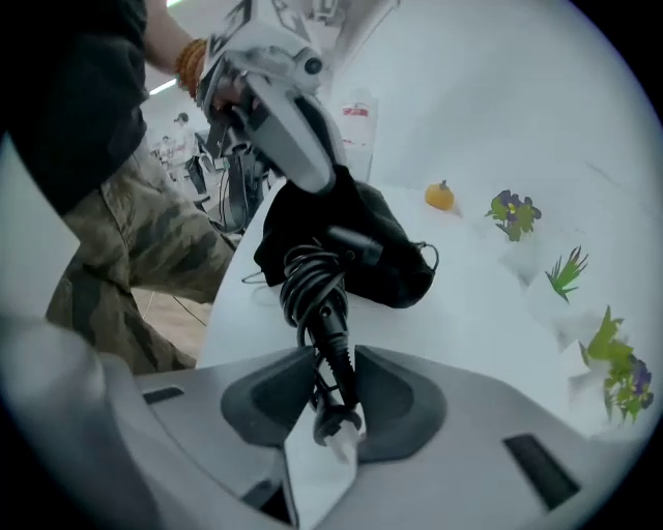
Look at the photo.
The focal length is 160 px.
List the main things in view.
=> White table, black bag, coiled black cable, small potted plants, small yellow-orange object, robotic grippers, person in camouflage trousers
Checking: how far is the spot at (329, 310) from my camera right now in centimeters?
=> about 11 cm
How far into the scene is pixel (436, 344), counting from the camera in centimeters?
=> about 15 cm
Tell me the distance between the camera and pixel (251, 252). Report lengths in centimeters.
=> about 23 cm
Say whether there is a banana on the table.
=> No, there is no banana on the table.
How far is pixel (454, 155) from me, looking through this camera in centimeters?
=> about 41 cm
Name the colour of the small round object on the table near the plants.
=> Yellow-orange
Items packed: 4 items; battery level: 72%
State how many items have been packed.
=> 4 items
